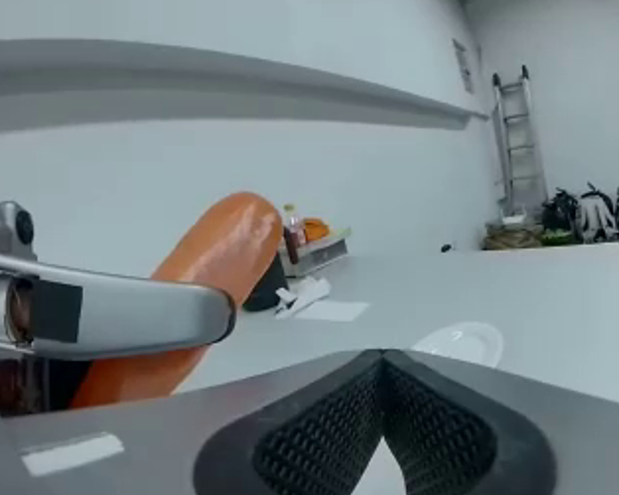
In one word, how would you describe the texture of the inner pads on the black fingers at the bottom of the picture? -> Bumpy
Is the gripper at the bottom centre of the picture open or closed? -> The gripper appears closed, as the tips of its two fingers are touching.
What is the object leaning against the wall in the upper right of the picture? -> A ladder
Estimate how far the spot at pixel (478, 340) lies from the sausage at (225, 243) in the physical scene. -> Approximately 37.6 cm
